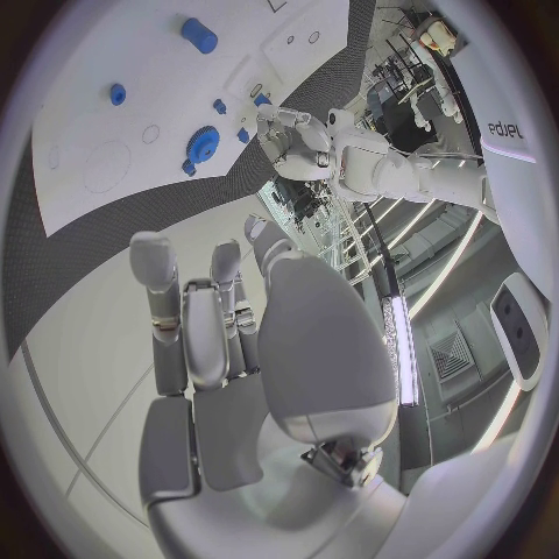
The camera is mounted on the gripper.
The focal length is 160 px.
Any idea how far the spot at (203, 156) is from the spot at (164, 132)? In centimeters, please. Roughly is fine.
That's roughly 8 cm.
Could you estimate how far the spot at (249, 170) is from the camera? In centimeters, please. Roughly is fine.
It's 49 cm away.
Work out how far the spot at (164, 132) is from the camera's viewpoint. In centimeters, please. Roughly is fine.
It's 14 cm away.
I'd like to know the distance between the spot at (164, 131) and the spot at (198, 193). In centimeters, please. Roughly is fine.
Best guess: 23 cm.
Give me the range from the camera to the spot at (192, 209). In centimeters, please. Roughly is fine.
Maybe 41 cm.
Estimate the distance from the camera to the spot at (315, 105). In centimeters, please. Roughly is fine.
I'd say 35 cm.
